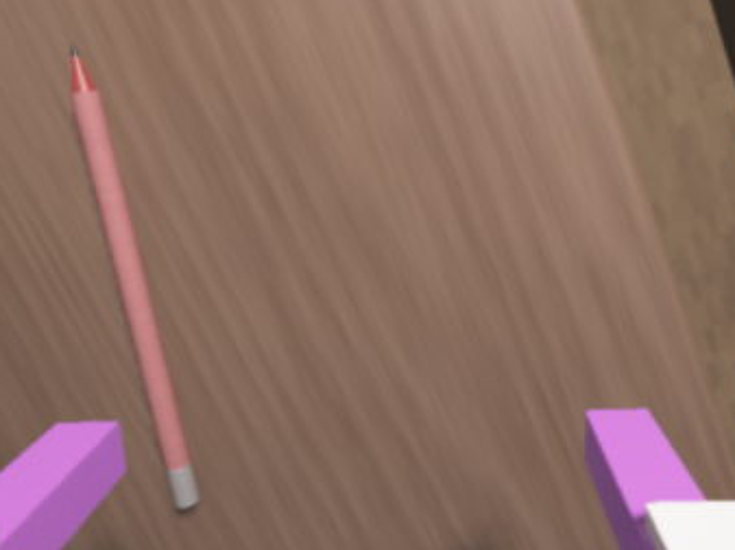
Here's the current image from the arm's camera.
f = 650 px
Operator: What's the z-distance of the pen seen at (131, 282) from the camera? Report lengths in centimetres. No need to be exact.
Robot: 20
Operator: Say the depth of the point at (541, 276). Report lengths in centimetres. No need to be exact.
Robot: 19
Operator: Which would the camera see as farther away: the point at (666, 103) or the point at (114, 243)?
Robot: point at (666, 103)
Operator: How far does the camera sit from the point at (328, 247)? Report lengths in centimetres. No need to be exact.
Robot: 20
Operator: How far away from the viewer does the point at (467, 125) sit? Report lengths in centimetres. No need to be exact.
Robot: 18
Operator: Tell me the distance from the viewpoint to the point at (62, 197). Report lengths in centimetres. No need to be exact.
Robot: 21
